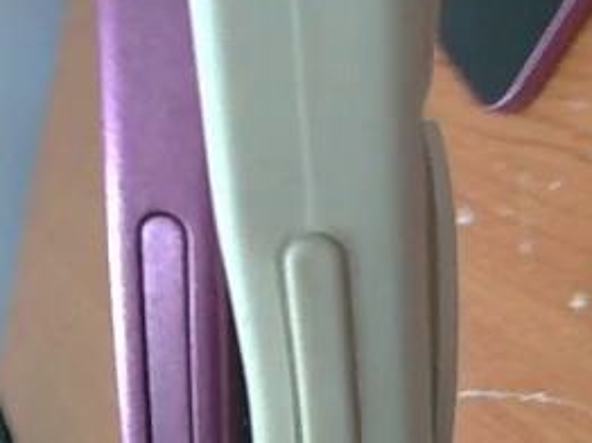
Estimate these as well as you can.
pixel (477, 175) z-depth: 24 cm
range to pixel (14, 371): 72 cm
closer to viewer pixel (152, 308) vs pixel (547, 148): pixel (152, 308)
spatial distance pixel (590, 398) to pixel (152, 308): 16 cm
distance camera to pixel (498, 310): 23 cm
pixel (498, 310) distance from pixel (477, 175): 4 cm
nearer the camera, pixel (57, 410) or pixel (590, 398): pixel (590, 398)
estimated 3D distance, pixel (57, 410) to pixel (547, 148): 46 cm
